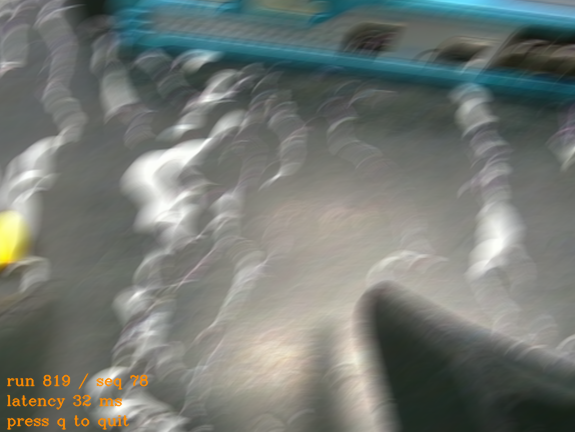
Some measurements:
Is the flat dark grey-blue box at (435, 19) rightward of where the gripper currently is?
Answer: Yes.
